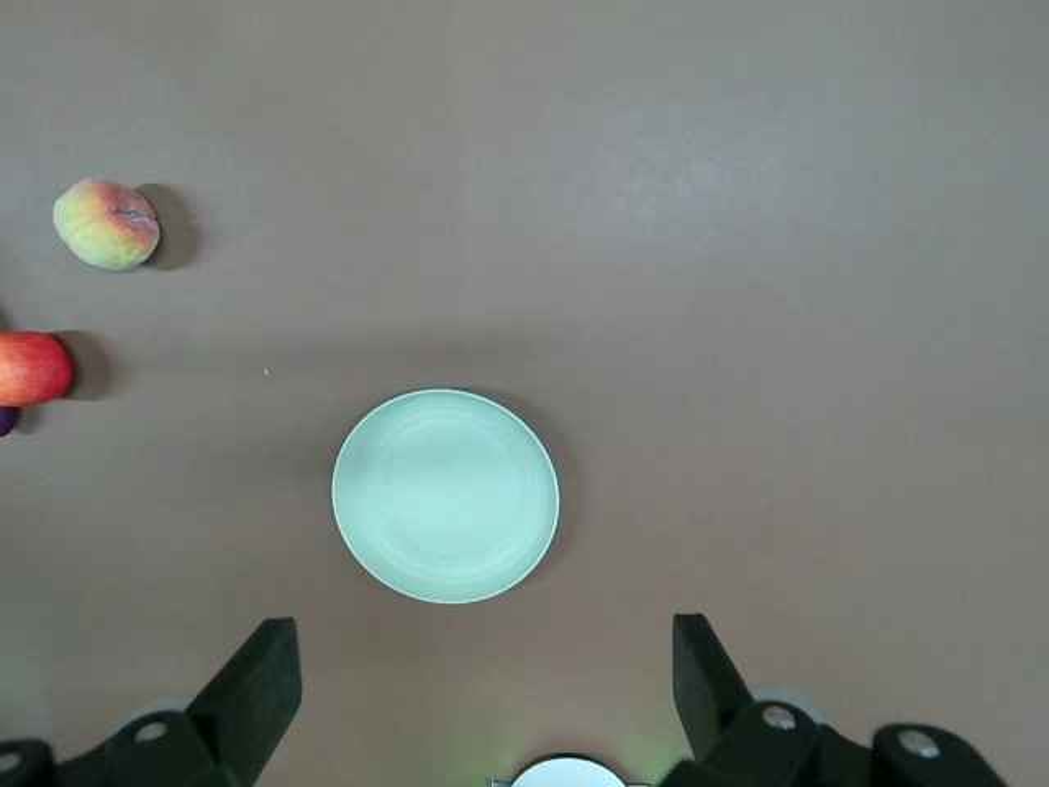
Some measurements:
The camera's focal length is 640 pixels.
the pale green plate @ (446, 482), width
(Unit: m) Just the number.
0.223
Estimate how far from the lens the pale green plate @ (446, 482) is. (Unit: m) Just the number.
0.634
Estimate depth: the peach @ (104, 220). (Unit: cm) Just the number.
53.2
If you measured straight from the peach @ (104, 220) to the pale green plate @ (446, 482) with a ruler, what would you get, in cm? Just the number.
37.8
